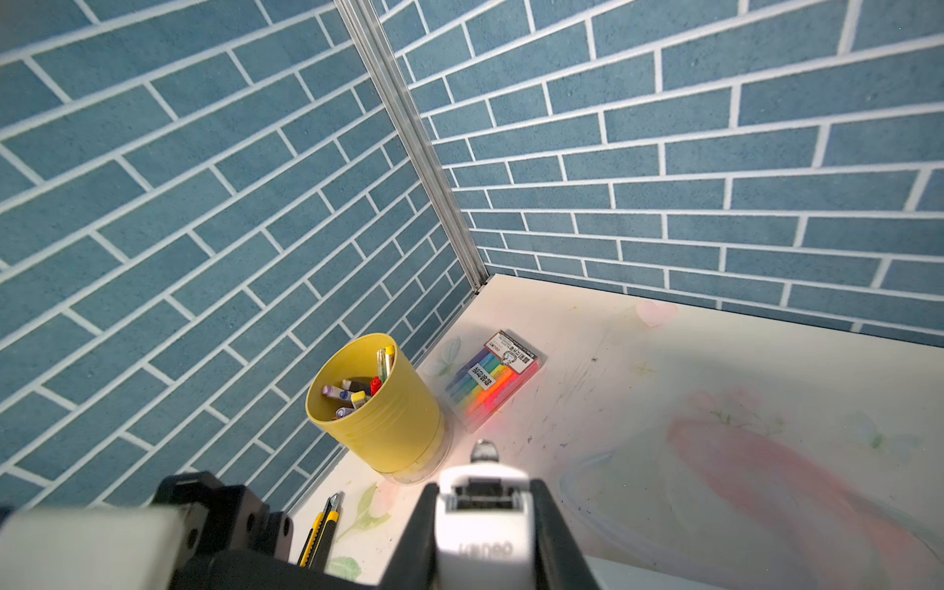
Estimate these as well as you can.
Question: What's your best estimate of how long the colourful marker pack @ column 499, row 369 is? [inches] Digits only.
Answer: 5.6

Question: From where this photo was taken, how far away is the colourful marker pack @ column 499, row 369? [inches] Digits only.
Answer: 20.0

